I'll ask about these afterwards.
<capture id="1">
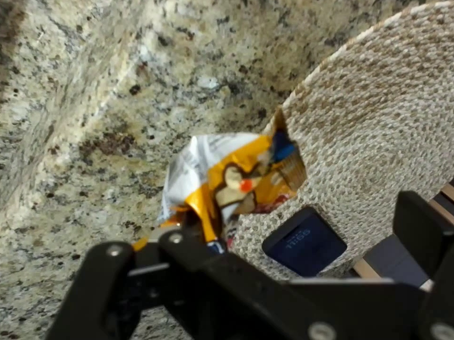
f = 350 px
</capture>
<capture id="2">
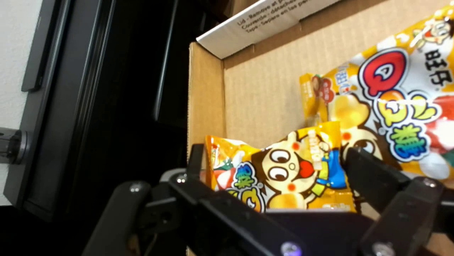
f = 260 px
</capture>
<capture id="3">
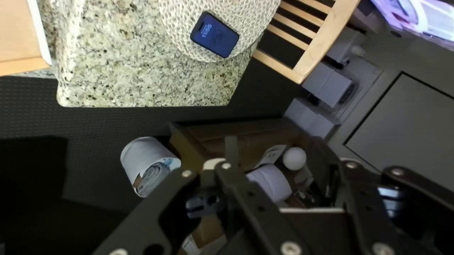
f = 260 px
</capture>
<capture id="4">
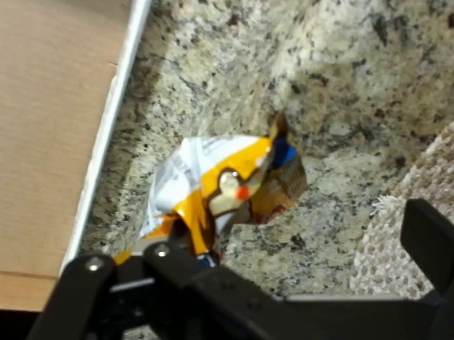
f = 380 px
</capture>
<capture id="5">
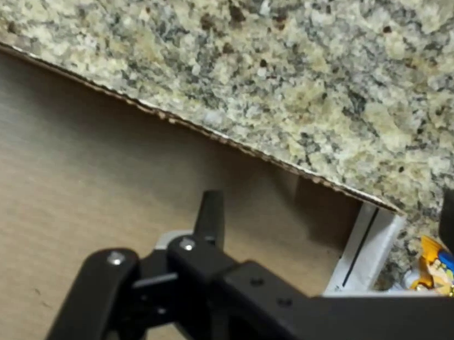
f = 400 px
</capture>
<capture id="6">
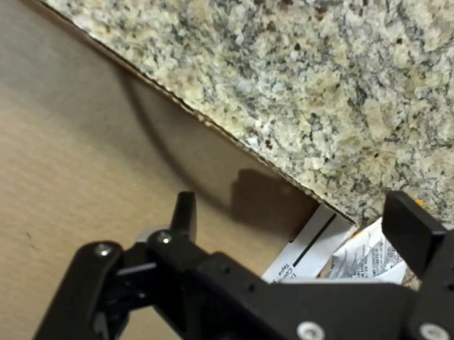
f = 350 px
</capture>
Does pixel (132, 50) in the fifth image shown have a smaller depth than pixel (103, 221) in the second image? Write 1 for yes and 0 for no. 0
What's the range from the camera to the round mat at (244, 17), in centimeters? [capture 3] 67.1 centimeters
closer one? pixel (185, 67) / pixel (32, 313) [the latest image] pixel (185, 67)
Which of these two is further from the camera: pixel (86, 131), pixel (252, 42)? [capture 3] pixel (86, 131)
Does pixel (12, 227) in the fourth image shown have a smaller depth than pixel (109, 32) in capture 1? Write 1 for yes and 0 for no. 0
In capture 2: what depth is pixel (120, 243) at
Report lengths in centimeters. 7.9 centimeters
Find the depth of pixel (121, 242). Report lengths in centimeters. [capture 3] 7.9 centimeters
